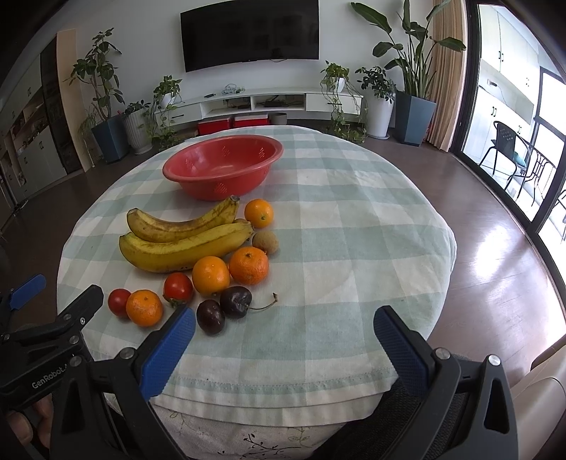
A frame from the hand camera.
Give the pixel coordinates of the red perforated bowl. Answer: (223, 165)
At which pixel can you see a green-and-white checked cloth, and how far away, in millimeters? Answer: (336, 219), 279 millimeters
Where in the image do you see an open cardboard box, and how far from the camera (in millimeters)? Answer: I don't see the open cardboard box anywhere in the frame.
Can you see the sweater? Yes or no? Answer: No
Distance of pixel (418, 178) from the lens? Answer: About 1342 millimeters
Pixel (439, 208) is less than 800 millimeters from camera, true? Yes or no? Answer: No
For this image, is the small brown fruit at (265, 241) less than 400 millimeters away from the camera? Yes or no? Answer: Yes
